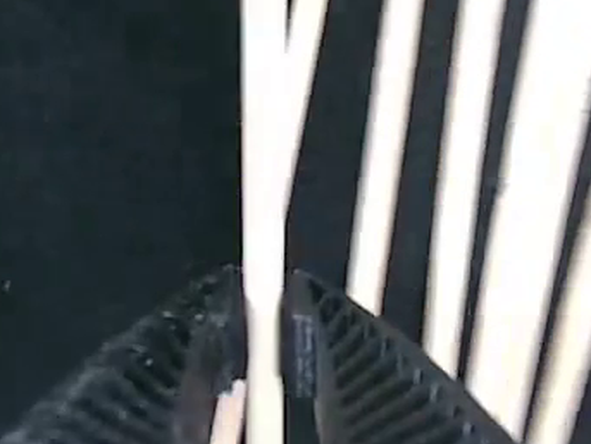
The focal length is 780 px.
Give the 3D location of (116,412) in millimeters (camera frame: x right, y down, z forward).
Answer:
(-22, 24, 98)

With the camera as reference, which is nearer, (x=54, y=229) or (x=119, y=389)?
(x=119, y=389)

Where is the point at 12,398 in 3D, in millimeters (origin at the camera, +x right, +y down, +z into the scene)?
(-58, 36, 163)

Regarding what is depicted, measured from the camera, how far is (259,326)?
5.19 inches

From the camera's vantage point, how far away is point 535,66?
0.15 metres

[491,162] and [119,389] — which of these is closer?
[119,389]

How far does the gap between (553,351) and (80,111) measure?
0.347ft

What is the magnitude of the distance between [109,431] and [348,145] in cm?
7.6

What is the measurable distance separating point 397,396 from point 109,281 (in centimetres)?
7.5

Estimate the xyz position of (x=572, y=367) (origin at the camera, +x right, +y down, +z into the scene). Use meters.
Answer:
(0.057, 0.030, 0.161)

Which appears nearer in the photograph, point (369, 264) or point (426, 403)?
point (426, 403)

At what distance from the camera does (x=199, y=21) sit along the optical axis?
0.15 metres

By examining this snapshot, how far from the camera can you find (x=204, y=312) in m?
0.12

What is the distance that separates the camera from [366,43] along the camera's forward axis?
14.6 centimetres

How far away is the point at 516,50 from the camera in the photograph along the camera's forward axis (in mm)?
146

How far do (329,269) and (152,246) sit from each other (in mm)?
36

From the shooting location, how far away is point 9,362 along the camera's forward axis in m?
0.16

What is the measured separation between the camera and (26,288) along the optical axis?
157 mm

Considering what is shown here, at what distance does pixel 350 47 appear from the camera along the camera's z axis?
14.6 cm

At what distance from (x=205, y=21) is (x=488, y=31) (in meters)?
0.05

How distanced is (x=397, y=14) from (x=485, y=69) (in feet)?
0.07
